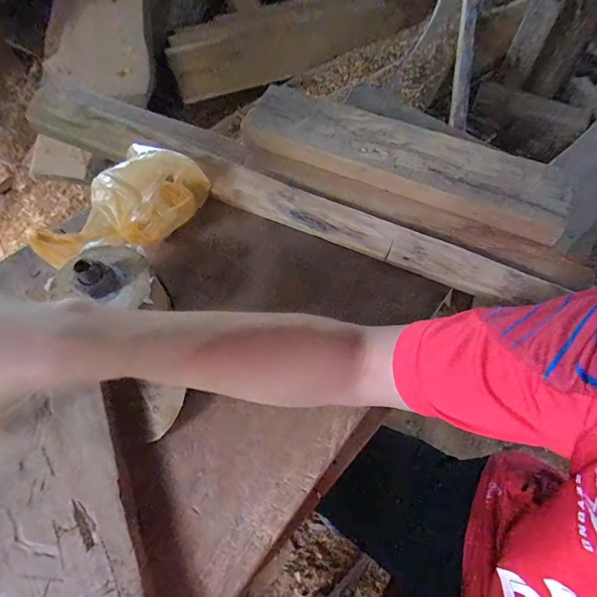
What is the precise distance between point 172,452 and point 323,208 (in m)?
0.33

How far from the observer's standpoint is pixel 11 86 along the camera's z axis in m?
1.71

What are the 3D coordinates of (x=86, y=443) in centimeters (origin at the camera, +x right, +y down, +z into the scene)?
(-19.7, 13.5, 35.9)

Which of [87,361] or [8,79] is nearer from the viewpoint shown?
[87,361]

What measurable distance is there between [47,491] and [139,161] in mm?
350

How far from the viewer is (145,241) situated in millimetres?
478

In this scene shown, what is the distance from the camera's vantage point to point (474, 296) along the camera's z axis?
1.476 feet

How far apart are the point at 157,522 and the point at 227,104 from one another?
64.70 inches

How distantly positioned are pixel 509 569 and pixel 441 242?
0.33 metres

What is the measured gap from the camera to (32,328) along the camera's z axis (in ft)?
0.72

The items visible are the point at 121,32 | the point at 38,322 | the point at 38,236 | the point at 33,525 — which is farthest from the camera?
the point at 121,32

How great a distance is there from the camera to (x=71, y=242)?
0.50 meters

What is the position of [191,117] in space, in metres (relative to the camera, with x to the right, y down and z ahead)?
(-0.456, -0.773, 1.646)

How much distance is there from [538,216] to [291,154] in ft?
1.10

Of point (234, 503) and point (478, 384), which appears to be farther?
point (234, 503)

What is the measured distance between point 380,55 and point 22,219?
1610mm

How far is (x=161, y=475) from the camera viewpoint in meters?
0.37

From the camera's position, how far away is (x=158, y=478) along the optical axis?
367 mm

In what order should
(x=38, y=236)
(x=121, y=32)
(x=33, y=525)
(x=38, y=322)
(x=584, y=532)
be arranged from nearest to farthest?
(x=38, y=322) < (x=584, y=532) < (x=33, y=525) < (x=38, y=236) < (x=121, y=32)

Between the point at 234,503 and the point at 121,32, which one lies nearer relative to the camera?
the point at 234,503

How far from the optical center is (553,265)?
475mm

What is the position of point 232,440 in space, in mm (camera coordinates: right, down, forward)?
(-66, 140, 382)

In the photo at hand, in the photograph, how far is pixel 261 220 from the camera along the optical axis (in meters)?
0.52
